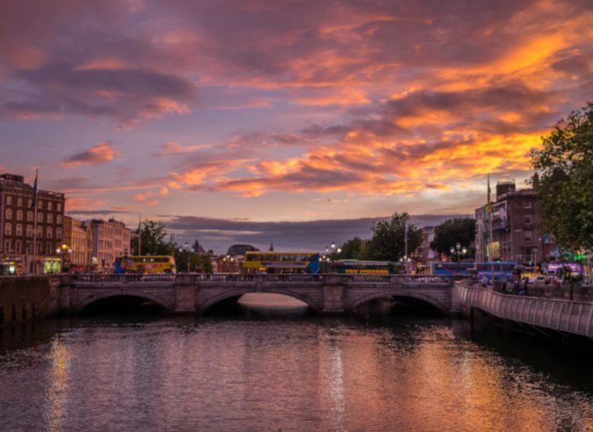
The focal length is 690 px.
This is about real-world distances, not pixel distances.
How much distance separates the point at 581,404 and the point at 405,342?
26.6 m

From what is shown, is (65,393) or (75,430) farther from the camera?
(65,393)

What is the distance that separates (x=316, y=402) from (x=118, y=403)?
1074 centimetres

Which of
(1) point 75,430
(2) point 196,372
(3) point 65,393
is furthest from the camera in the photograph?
(2) point 196,372

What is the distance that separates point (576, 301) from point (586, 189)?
11753 millimetres

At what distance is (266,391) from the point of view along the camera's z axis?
40.2 m

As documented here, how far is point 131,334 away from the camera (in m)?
66.1

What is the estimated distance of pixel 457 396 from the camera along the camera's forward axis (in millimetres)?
39500

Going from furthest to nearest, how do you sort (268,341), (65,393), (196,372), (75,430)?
(268,341)
(196,372)
(65,393)
(75,430)

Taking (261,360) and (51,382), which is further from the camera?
(261,360)

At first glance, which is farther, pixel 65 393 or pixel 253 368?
pixel 253 368

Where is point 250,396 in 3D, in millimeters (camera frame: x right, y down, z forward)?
(-2592, 10229, 38906)

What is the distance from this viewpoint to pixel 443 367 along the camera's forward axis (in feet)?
161

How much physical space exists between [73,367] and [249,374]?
12.4 meters

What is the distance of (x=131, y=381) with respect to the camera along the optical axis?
43.2 meters

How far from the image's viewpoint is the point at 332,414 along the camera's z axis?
35312 mm

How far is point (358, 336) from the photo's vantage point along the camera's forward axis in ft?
217

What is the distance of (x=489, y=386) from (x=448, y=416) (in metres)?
8.23

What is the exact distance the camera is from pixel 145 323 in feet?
254

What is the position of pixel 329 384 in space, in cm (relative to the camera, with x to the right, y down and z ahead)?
(203, 1047, 4275)

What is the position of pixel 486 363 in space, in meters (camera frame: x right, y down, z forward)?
(13.87, 10.76, 50.34)

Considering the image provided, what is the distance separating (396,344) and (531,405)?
24.6 meters

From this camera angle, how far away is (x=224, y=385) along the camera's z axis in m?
42.1
